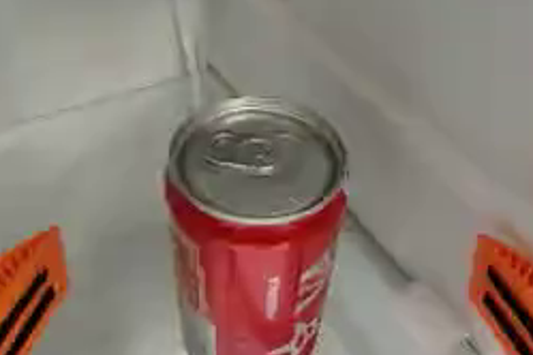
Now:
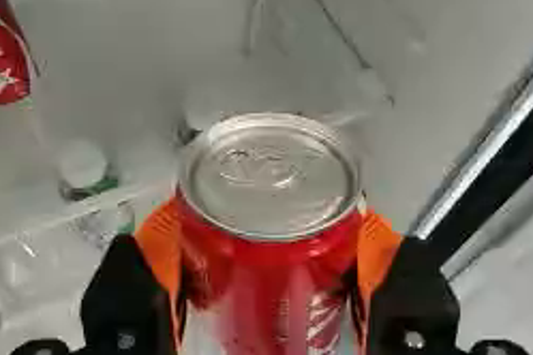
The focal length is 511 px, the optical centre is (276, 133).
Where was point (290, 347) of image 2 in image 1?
moved
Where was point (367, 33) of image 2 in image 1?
[401, 210]
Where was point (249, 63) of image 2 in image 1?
hidden
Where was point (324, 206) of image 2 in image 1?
moved
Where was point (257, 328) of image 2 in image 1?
moved
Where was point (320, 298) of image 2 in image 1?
moved
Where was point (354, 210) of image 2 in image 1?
moved
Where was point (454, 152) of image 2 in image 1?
out of view
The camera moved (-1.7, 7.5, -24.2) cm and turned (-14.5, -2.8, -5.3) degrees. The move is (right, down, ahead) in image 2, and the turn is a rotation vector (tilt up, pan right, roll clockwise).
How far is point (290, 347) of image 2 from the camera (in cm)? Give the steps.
In image 1: it moved, so can't triangulate
Depth by eye ≈ 15.9 cm
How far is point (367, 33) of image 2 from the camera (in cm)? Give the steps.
In image 1: (401, 210)
Lens distortion: small
Without the rotation = (401, 210) rotated by (14.5, 2.8, 5.3) degrees = (425, 93)
Shift in y = 93 - 33 = 60 px
Pixels from centre = 93 - 133 = -40 px
Depth = (focal length * move down - pixels from centre * move ahead) / shift = (511 * 7.5 - (-40) * (-24.2)) / 60 = (3832.5 - 968) / 60 = 2864.5 / 60 = 47.7 cm
